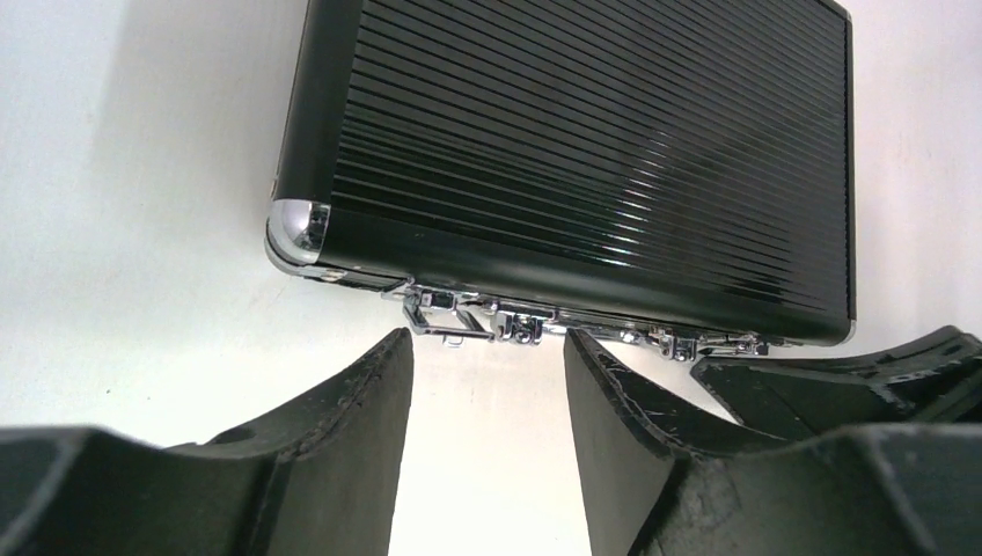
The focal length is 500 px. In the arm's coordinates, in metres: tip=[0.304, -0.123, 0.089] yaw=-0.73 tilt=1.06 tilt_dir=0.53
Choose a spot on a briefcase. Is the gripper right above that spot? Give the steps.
Briefcase: at (568, 161)
Where the gripper would land: (402, 336)
Offset right in the image ≈ 0.043 m
Offset up in the image ≈ 0.067 m
Image right, in the arm's axes = (cos(yaw), sin(yaw)) = (cos(-0.73), sin(-0.73)) = (0.745, -0.667)
Image up, in the arm's axes = (-sin(yaw), cos(yaw)) = (0.667, 0.745)
Move = offset right × image right + offset up × image up = 0.043 × (0.745, -0.667) + 0.067 × (0.667, 0.745) = (0.077, 0.021) m
Target = tip + move = (0.304, -0.123) + (0.077, 0.021) = (0.381, -0.102) m
Distance to move = √(0.077² + 0.021²) = 0.080 m
Lined up (within 0.02 m)? 0.080 ≥ 0.02, so no
